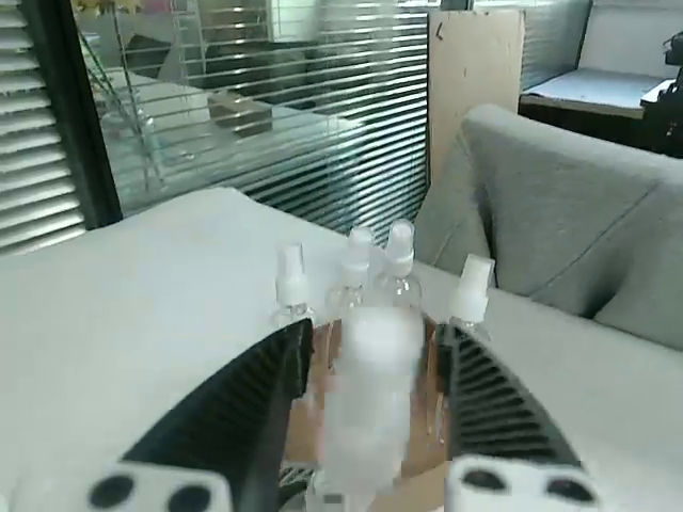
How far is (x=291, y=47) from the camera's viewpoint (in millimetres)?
971

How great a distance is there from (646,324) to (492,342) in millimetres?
136

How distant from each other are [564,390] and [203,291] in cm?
35.1

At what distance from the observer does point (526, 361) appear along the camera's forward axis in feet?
1.398

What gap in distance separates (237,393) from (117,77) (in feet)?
2.523

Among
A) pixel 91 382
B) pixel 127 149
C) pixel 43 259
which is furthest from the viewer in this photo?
pixel 127 149

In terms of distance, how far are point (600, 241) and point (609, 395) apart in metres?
0.134

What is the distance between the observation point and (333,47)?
1.058 metres

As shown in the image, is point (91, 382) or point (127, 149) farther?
point (127, 149)

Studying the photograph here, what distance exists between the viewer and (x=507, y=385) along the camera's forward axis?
0.098 meters

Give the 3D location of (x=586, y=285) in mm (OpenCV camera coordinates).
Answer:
(225, 28, 462)

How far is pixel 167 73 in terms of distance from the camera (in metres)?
0.786

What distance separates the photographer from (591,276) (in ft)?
1.491

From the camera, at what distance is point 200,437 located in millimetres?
86

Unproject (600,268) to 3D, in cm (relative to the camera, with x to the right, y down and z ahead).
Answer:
(22.9, 1.1, 44.4)

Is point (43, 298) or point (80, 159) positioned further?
point (80, 159)

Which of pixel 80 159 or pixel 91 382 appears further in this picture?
pixel 80 159

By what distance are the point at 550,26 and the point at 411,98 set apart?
0.771m

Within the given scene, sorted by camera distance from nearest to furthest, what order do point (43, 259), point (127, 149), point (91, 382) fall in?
point (91, 382), point (43, 259), point (127, 149)

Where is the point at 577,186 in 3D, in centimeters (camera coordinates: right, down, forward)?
(20.1, -6.2, 42.8)

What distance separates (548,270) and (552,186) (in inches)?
3.43

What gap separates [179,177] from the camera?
0.858 m

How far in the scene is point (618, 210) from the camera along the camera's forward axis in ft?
1.352
